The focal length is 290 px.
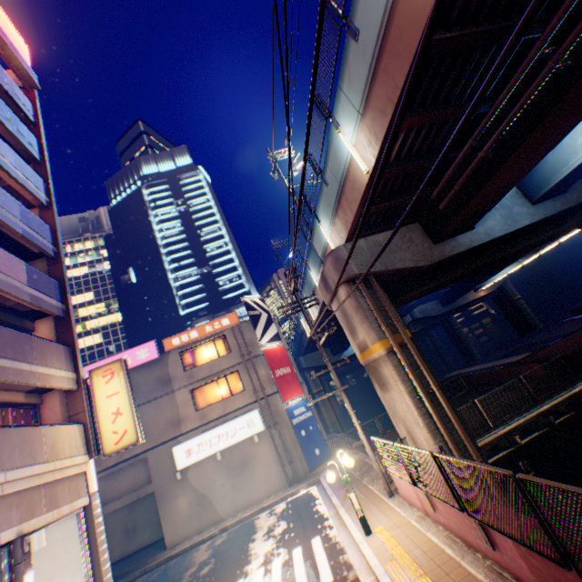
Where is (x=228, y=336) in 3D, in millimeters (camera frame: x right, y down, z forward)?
(-4880, 3598, 22797)

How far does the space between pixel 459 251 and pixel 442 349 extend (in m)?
69.4

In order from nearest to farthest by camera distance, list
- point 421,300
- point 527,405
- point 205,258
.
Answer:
point 527,405, point 421,300, point 205,258

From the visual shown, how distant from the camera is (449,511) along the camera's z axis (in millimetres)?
6910

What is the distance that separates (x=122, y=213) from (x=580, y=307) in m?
75.5

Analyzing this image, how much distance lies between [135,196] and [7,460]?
6504 centimetres

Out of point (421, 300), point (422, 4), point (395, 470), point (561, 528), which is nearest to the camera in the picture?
point (561, 528)

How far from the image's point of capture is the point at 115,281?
54438 mm

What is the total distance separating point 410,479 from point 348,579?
3027 mm

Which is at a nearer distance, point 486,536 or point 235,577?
point 486,536

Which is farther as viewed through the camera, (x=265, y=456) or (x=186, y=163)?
(x=186, y=163)

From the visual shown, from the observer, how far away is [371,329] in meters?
11.4

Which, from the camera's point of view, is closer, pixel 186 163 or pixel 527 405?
pixel 527 405

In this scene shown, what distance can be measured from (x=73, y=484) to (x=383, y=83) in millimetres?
15058

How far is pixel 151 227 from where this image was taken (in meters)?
59.2

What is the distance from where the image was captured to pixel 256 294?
5434 cm

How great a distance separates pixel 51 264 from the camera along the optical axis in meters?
13.6

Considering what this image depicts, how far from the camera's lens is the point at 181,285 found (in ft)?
179

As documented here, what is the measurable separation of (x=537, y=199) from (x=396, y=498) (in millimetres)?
13988

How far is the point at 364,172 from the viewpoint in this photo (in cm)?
877

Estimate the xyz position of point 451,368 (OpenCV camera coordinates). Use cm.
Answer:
(3909, 1894, 7088)

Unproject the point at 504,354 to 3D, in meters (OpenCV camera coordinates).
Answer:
(22.39, 6.63, 30.55)

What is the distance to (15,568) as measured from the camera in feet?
23.7
